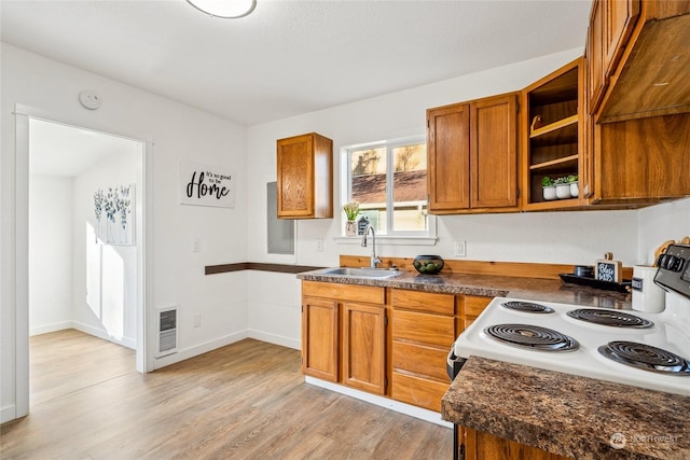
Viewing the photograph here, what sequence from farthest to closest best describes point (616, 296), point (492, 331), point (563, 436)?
1. point (616, 296)
2. point (492, 331)
3. point (563, 436)

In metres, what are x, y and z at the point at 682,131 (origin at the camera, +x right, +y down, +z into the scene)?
(1.28, -0.37, 1.25)

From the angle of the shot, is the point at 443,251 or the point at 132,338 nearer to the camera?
the point at 443,251

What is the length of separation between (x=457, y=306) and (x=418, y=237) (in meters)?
0.90

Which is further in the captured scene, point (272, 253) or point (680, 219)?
point (272, 253)

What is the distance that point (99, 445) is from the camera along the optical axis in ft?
6.37

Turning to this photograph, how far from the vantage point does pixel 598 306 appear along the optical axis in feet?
4.90

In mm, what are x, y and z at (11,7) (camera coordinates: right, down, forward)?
(-1870, -1251, 1845)

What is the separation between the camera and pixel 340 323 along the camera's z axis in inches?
101

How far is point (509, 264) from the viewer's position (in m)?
2.49

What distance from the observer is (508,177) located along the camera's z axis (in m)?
2.24

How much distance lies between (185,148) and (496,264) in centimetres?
308

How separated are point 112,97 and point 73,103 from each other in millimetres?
302

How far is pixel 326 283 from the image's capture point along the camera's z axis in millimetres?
2617

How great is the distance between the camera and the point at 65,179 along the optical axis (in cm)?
423

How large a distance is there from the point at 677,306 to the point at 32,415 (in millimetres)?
3599

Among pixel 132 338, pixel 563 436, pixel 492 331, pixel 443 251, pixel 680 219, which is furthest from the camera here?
pixel 132 338

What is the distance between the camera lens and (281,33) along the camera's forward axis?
211 centimetres

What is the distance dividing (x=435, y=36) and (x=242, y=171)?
2604mm

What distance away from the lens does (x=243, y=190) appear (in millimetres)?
3947

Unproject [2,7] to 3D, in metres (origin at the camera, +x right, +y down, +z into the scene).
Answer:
(-1.92, -1.25, 1.84)

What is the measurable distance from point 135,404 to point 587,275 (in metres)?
3.24

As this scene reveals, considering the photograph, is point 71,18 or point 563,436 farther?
point 71,18
